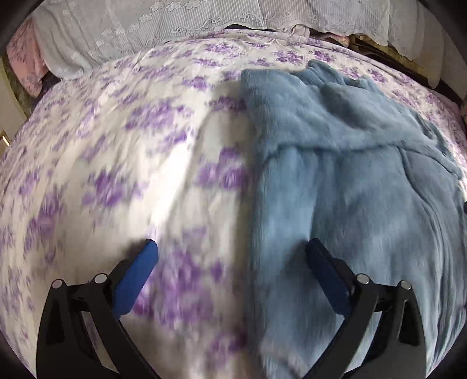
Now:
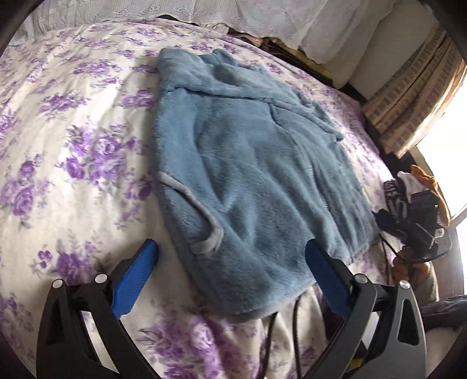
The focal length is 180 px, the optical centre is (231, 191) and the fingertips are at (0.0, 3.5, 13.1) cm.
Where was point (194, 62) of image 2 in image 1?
[293, 88]
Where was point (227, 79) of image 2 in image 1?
[343, 112]
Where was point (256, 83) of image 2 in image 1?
[381, 116]
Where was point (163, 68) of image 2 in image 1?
[253, 107]
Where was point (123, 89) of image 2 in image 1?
[199, 148]
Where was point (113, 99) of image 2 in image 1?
[184, 171]
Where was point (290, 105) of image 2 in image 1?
[419, 143]
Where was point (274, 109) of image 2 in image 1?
[405, 156]
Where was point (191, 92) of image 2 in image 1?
[303, 152]
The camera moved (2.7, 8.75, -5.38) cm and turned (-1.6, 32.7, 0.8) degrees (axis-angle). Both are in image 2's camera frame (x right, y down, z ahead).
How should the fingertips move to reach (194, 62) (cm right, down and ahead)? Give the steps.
Same point in image 1: (293, 88)
Lens distortion: too large to triangulate
Depth by eye ≈ 23.0 cm
Right of the camera ≈ -5.9 cm
Down from the camera ≈ -20.6 cm
Offset = (right, down, depth) - fingertips = (-5.9, -20.6, 23.0) - (0.0, 3.5, 13.1) = (-5.9, -24.1, 9.9) cm
Between the fingers? no
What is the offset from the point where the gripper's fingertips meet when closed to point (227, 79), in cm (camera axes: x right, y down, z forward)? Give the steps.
Same point in image 1: (343, 112)
Lens distortion: too large to triangulate
Depth by eye ≈ 24.2 cm
Right of the camera ≈ -0.6 cm
Down from the camera ≈ -17.5 cm
Offset = (right, down, depth) - fingertips = (-0.6, -17.5, 24.2) - (0.0, 3.5, 13.1) = (-0.6, -21.0, 11.1) cm
Between the fingers? no
